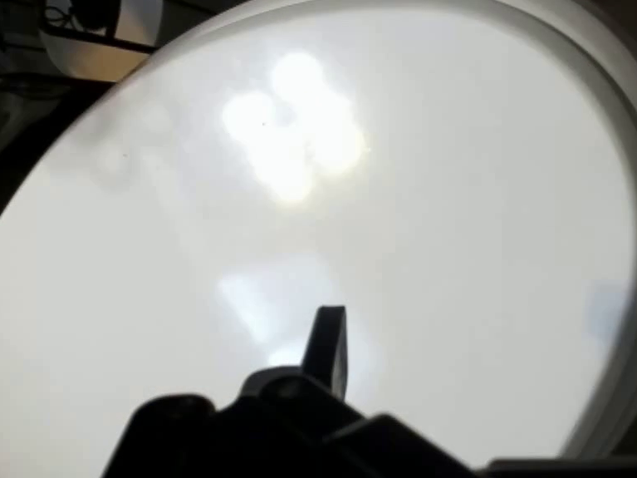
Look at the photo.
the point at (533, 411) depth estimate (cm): 26
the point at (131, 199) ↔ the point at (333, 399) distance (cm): 26
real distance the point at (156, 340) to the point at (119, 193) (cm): 8
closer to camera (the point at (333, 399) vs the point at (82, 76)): point at (333, 399)
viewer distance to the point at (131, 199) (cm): 35
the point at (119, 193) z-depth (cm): 35
